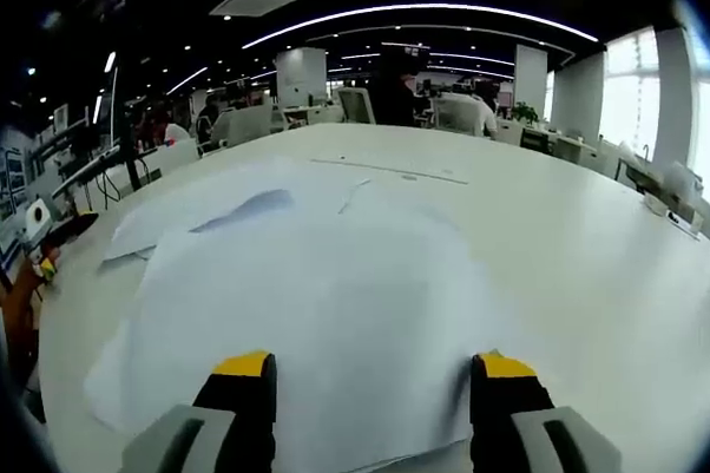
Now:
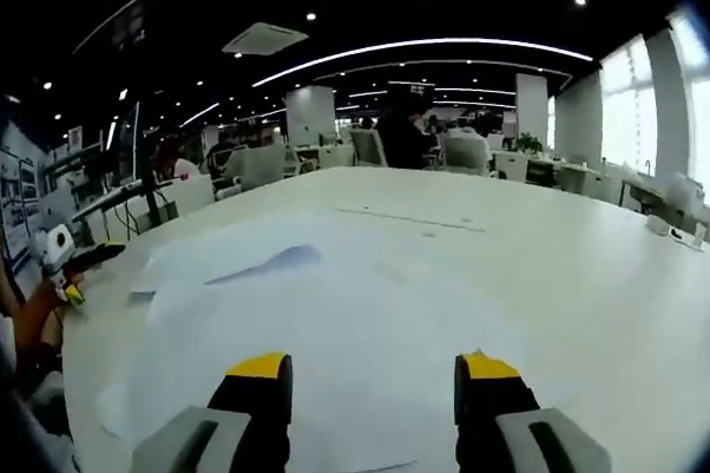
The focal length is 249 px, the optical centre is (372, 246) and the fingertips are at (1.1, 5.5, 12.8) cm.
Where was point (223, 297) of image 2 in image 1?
[197, 250]
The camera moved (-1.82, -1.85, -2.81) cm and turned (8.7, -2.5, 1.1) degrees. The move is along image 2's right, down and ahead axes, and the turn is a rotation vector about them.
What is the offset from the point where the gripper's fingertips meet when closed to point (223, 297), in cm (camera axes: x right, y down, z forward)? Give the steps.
In image 1: (197, 250)
Lens distortion: too large to triangulate
Estimated depth ≈ 23.1 cm
Right of the camera ≈ -16.2 cm
Down from the camera ≈ 5.6 cm
From the fingertips = (right, down, depth) - fingertips = (-16.2, 5.6, 23.1) - (1.1, 5.5, 12.8) = (-17.3, 0.1, 10.3) cm
Between the fingers? no
